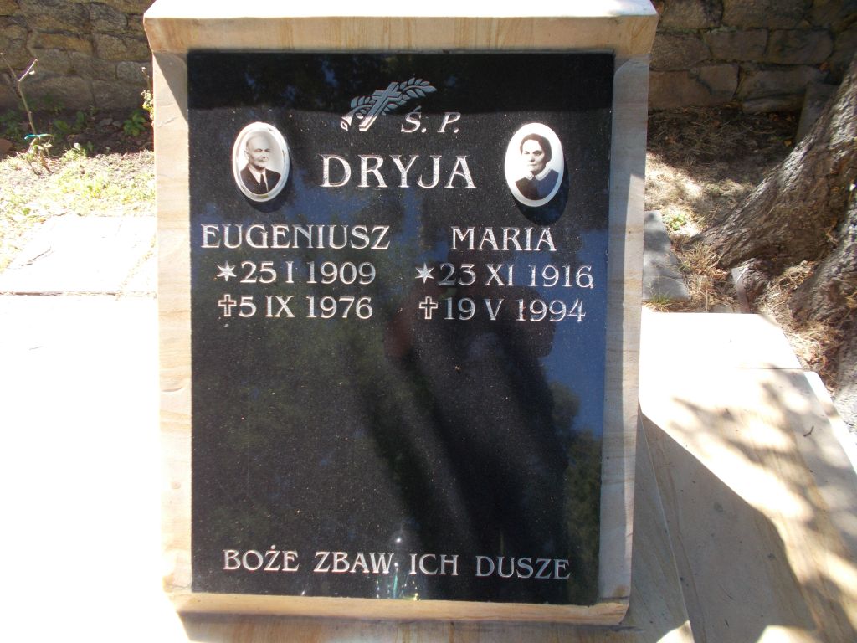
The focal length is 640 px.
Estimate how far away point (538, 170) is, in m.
0.91
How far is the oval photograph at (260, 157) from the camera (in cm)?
92.5
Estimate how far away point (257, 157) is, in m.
0.92
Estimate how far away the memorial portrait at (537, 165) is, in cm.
91.2
